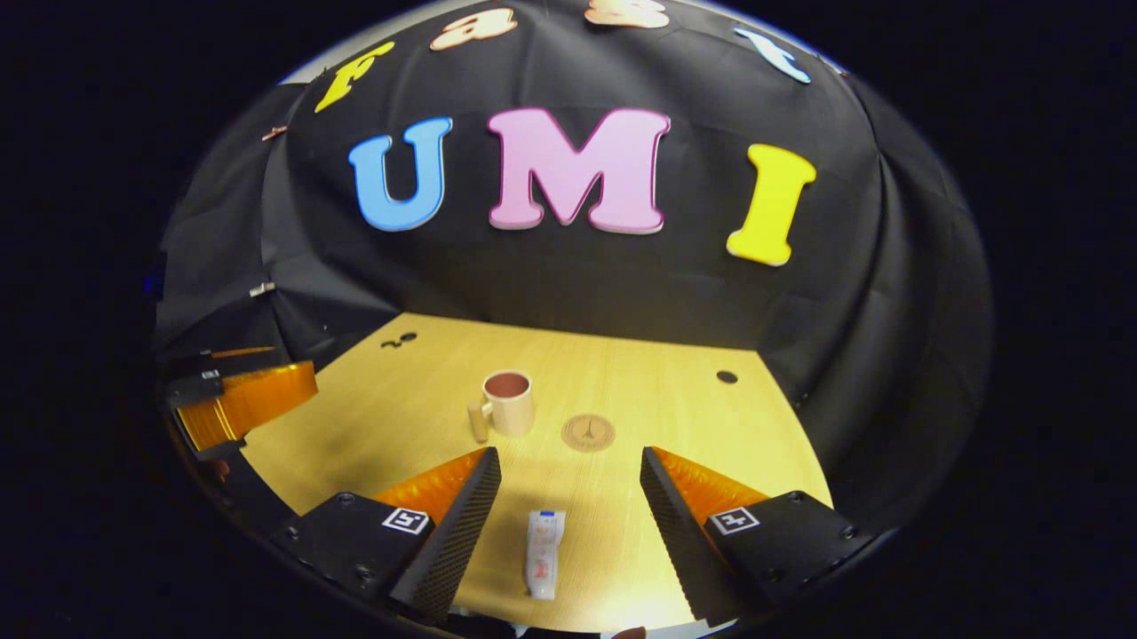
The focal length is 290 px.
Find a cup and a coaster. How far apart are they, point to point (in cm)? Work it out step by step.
Cup: at (510, 404), depth ≈ 38.9 cm
Coaster: at (587, 433), depth ≈ 43.3 cm
Gap in the image plane ≈ 13.4 cm
Depth gap = 43.3 − 38.9 = 4.4 cm
Total distance = √(gap in the image plane² + depth gap²) = √(13.4² + 4.4²) = 14.1 cm
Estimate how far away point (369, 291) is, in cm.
75.7
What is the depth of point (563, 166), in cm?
46.7
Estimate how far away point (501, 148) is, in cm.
45.2
